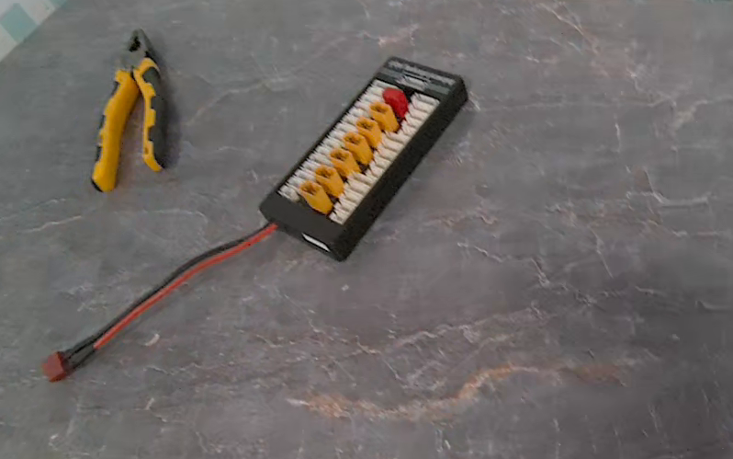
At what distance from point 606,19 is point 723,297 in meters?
0.228

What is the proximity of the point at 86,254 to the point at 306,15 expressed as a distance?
0.253 m

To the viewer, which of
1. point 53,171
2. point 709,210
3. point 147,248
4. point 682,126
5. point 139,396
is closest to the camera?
point 709,210

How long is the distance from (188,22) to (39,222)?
0.716ft

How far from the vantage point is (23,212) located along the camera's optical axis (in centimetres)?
53.6

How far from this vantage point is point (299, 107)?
0.495 m

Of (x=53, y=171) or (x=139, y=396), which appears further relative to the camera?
(x=53, y=171)

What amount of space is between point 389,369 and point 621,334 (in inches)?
4.88

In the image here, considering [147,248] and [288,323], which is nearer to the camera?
[288,323]

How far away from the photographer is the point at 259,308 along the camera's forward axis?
395 millimetres

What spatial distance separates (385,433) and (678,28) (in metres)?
0.320

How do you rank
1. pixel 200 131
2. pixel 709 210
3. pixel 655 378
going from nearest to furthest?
1. pixel 655 378
2. pixel 709 210
3. pixel 200 131

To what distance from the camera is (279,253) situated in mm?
415

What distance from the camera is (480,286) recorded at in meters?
0.344

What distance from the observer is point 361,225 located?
391mm

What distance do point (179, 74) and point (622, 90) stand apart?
1.252 feet

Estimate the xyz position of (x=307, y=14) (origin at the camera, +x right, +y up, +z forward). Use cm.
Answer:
(-4.8, 18.0, 56.6)

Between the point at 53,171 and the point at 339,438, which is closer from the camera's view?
the point at 339,438

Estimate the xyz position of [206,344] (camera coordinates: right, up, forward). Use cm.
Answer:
(-8.9, -6.2, 39.4)

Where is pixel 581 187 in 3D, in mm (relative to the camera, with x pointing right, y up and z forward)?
(131, 24, 355)

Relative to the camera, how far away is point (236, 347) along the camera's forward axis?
38.4 cm

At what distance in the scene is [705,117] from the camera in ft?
1.143

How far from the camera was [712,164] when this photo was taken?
12.93 inches
